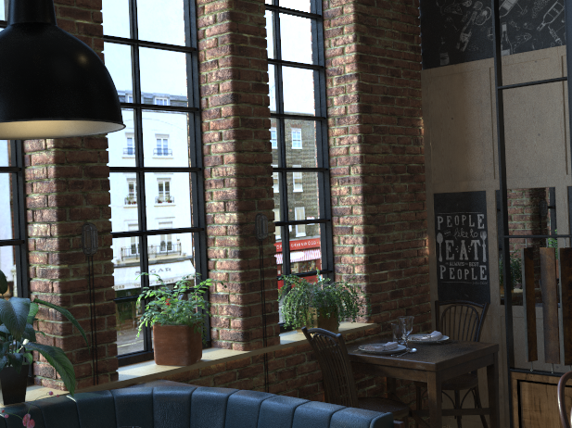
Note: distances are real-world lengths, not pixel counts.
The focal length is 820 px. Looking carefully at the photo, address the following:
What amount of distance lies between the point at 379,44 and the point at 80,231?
282cm

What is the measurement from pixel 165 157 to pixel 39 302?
136cm

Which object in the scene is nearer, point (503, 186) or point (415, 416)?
point (503, 186)

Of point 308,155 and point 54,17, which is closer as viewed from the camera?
point 54,17

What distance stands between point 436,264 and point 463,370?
132cm

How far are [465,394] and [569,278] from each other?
187 cm

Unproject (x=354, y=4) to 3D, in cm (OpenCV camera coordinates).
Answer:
(43, -136, 545)

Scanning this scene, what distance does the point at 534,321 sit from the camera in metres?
3.84

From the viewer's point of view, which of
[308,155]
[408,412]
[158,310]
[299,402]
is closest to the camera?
[299,402]

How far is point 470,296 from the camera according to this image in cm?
591

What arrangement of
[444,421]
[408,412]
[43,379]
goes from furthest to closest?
[444,421], [408,412], [43,379]

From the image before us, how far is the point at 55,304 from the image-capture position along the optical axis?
3574mm

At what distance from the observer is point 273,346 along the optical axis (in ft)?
15.3

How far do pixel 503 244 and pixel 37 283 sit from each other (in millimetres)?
2111

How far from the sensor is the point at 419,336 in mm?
5260

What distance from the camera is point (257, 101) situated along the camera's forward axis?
465 centimetres

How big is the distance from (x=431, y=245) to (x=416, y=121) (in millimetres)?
885

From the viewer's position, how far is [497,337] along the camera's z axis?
580cm

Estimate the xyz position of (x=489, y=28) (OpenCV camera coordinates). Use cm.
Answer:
(133, -124, 578)

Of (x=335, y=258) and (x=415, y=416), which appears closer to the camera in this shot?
(x=415, y=416)

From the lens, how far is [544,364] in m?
5.62

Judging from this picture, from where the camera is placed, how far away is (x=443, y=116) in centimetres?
598

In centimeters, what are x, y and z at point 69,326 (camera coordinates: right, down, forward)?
(-96, 51, 357)
